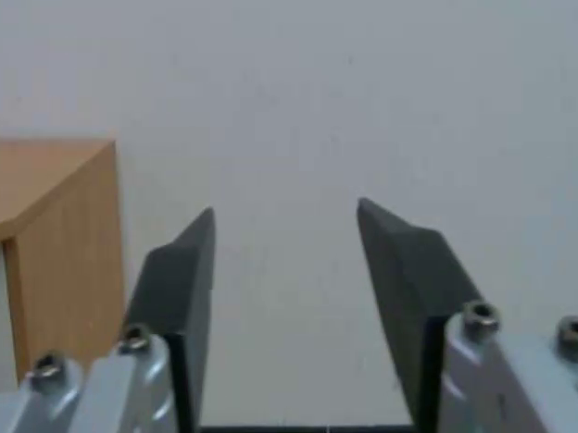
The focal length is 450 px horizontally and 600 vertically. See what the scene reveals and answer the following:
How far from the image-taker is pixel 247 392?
85.7cm

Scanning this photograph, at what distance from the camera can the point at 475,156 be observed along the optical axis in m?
0.796

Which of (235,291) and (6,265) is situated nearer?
(6,265)

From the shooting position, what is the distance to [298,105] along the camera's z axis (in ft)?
2.422

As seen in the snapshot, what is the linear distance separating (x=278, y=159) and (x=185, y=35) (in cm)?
21.2

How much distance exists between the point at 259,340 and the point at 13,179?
0.471 meters

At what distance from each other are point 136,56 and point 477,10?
549mm

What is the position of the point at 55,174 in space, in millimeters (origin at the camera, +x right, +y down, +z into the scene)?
(-287, -39, 528)

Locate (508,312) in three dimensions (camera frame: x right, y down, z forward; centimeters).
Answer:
(41.0, 13.4, 88.0)

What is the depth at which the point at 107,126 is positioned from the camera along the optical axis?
70.7cm

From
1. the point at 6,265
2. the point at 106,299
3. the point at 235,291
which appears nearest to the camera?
the point at 6,265

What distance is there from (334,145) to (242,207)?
0.175 meters

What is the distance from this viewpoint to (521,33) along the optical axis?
753 millimetres

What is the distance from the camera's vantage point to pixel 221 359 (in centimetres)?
83.1

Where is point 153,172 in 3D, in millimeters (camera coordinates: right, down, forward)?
(-227, -56, 735)

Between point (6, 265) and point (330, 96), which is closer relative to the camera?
point (6, 265)

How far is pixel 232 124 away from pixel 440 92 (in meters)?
0.349

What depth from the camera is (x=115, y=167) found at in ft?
2.369

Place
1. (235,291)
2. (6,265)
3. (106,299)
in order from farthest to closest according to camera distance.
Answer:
(235,291)
(106,299)
(6,265)

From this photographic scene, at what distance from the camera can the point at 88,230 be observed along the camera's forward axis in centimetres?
58.8

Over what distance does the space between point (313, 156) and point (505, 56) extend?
1.110 ft

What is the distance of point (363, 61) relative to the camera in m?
0.733
